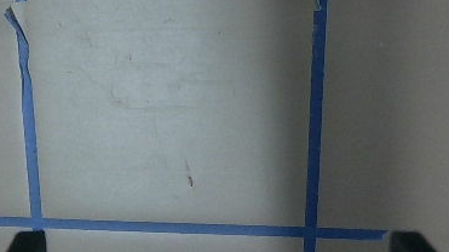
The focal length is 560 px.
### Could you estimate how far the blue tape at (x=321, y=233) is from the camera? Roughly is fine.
Approximately 48 cm.

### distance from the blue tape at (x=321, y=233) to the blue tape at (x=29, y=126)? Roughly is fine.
Approximately 26 cm.

